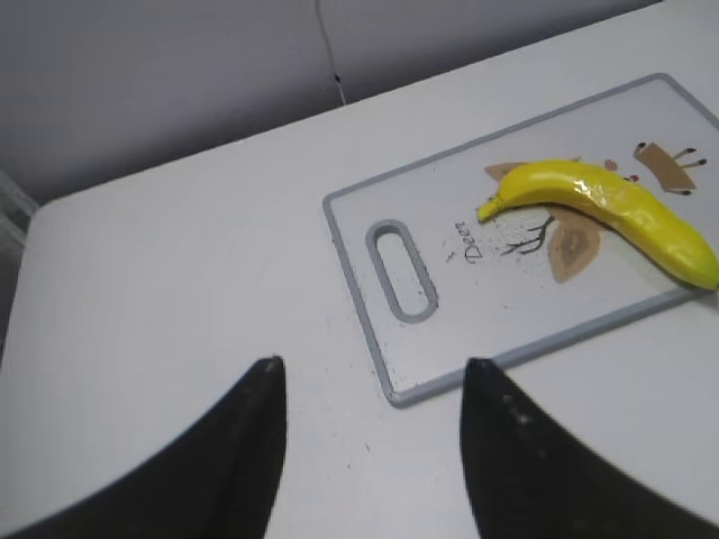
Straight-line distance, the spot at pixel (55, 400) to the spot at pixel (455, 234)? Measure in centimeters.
approx. 37.7 centimeters

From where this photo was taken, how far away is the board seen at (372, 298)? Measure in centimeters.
approx. 46.7 centimeters

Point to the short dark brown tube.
I can't find the short dark brown tube in this picture.

